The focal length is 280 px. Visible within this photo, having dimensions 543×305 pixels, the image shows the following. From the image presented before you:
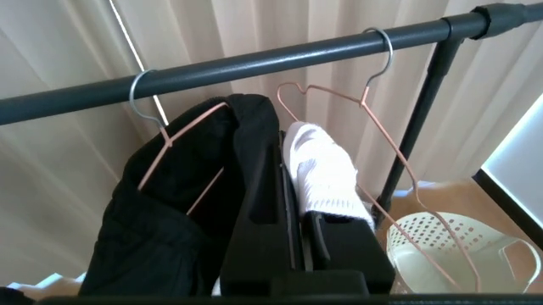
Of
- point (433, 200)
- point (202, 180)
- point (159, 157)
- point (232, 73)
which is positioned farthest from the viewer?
point (433, 200)

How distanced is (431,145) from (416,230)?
37.0cm

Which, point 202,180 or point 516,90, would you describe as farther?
point 516,90

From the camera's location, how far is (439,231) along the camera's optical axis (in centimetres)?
111.9

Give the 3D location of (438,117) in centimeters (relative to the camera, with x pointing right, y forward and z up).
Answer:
(64.9, 104.7, 13.5)

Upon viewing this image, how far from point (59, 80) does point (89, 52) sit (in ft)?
0.325

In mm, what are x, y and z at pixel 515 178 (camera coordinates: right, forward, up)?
(1124, 1241, -117)

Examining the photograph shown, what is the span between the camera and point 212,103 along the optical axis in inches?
15.45

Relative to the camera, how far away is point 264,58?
272mm

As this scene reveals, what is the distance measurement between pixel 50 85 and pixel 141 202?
522 mm

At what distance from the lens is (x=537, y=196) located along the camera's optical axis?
1163 mm

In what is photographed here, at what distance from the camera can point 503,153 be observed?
1.271m

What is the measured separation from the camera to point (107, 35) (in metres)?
0.584

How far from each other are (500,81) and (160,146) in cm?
117.7

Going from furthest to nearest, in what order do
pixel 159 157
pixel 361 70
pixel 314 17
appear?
1. pixel 361 70
2. pixel 314 17
3. pixel 159 157

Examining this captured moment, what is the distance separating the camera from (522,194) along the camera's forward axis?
4.023 feet

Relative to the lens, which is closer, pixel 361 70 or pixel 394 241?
pixel 361 70

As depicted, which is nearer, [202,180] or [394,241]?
[202,180]

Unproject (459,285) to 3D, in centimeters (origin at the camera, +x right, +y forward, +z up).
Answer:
(75.8, 108.1, -52.9)

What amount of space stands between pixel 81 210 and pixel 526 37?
1.497 meters

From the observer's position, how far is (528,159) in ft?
3.839

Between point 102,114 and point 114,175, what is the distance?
218 millimetres

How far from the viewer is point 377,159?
3.836 ft
